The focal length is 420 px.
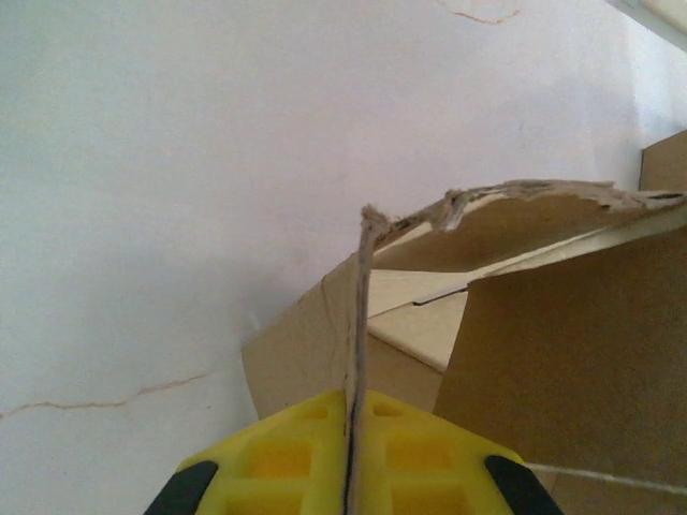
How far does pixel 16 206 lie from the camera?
0.491ft

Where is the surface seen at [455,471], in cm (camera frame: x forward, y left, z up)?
(6.1, -1.6, -3.1)

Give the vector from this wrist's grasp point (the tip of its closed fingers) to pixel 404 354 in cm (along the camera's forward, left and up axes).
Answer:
(12.9, -3.0, -1.7)

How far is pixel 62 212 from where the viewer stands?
156mm

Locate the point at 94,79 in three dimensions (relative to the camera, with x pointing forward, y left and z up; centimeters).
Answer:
(16.3, 9.7, 6.9)

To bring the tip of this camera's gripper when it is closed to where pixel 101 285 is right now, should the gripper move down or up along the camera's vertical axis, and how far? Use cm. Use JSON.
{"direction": "up", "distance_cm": 2.4}

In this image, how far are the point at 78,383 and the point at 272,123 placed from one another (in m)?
0.133

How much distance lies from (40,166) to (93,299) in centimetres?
5.2

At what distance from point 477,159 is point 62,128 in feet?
0.686

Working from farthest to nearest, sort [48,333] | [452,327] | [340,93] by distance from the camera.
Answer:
[452,327] > [340,93] > [48,333]

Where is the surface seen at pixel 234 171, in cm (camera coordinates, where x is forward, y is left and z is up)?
(18.6, 4.8, 3.8)

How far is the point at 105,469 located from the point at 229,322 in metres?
0.070

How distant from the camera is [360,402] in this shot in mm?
74

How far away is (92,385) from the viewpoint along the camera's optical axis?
15.8 centimetres

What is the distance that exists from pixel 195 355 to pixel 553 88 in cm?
28.3

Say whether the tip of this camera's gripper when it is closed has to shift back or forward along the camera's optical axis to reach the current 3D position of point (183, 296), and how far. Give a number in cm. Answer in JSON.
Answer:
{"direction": "forward", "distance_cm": 8.0}

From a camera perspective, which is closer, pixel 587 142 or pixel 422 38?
pixel 422 38

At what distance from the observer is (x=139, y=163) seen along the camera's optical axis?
16.9 centimetres

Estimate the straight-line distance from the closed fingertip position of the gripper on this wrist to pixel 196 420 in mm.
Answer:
107

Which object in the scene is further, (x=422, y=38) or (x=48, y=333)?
(x=422, y=38)

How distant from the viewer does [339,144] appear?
0.211 m

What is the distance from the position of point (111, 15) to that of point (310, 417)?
17.6cm

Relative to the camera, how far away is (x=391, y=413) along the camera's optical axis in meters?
0.079

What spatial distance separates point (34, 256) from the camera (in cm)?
15.1

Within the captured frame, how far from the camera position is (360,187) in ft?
0.704

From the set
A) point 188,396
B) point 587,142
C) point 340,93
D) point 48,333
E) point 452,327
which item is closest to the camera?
point 48,333
